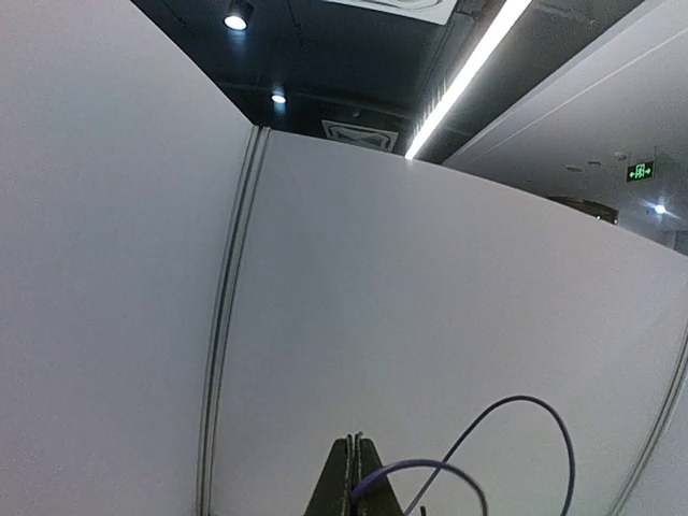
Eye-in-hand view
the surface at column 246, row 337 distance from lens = 70.2 cm
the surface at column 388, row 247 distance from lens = 68.8 cm
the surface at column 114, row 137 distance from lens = 28.2 cm
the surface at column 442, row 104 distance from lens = 249.5 cm
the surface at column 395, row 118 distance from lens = 392.6 cm
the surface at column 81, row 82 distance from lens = 21.3 cm
